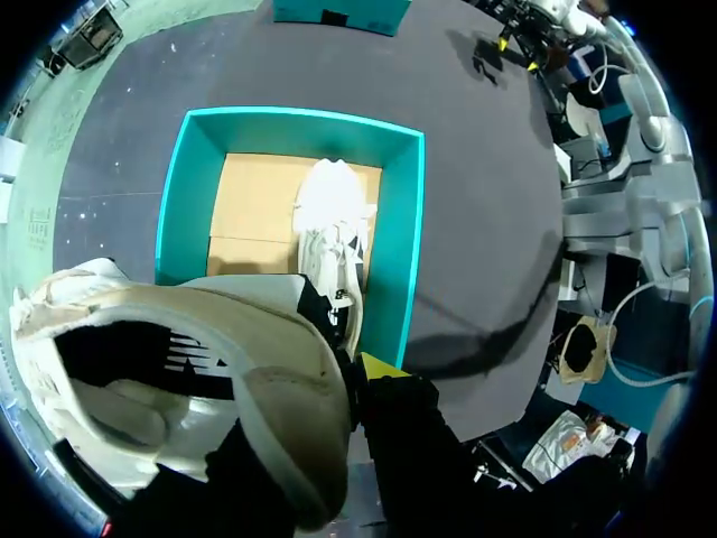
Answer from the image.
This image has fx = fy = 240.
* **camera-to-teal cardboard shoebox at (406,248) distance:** 10.7 inches
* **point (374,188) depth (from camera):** 14.9 inches
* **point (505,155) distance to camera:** 17.5 inches
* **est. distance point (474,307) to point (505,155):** 15.1 inches
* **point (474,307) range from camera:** 17.6 inches
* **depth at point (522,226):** 18.3 inches
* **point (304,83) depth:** 13.7 inches
